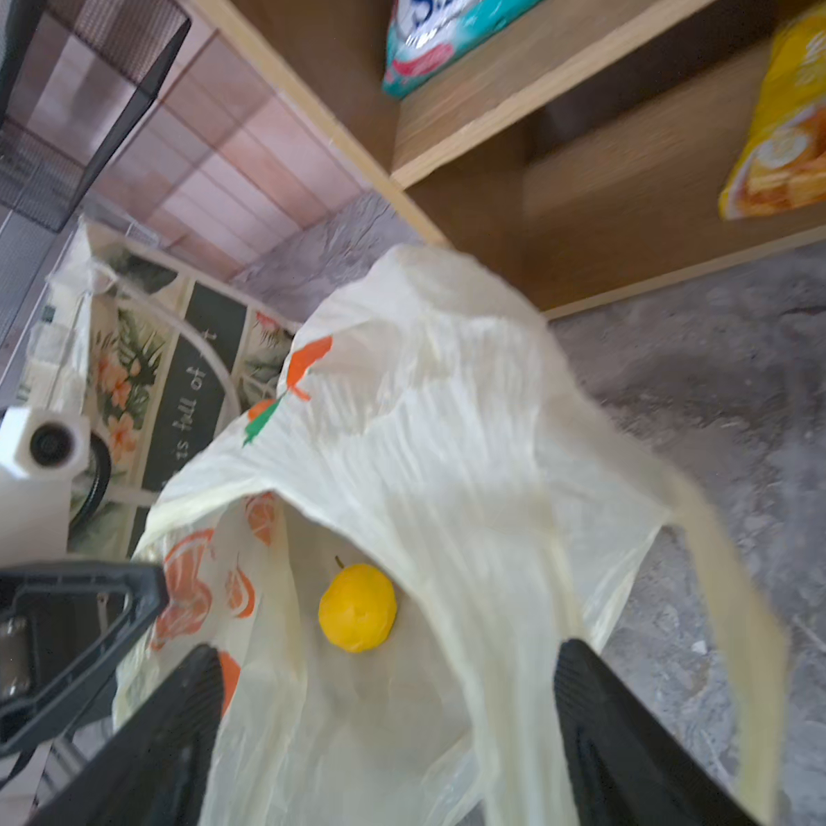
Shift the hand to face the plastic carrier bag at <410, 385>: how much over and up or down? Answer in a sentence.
To face the plastic carrier bag at <410, 385> head-on, the hand should translate 0.4 inches right and 0.8 inches up.
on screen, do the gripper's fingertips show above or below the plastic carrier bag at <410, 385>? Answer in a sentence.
The gripper's fingertips appear below the plastic carrier bag at <410, 385> in the camera image.
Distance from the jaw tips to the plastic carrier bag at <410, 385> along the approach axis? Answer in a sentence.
Only counting the approach direction, the plastic carrier bag at <410, 385> is forward of the fingertip plane by 3.2 inches.
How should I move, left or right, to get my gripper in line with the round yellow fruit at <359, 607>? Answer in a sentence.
Measured against the claw, the round yellow fruit at <359, 607> lies left.
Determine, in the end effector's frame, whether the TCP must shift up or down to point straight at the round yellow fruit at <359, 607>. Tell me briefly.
You'd move down.
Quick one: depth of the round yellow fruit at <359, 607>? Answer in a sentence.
Seen from the camera, the round yellow fruit at <359, 607> lies at a depth of 12.9 inches.
